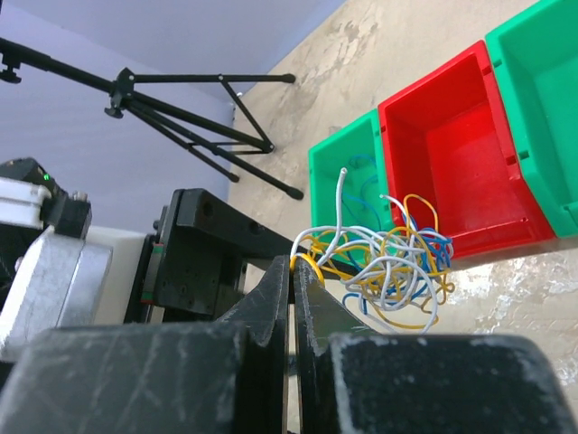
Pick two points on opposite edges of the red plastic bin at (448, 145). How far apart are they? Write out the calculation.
Actual span ≈ 18.2 cm
Opposite edges: (422, 77), (486, 251)
Apparent span = √((486 − 422)² + (251 − 77)²) = 185 px
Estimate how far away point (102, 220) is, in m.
0.717
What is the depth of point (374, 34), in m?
0.547
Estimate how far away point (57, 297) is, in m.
0.118
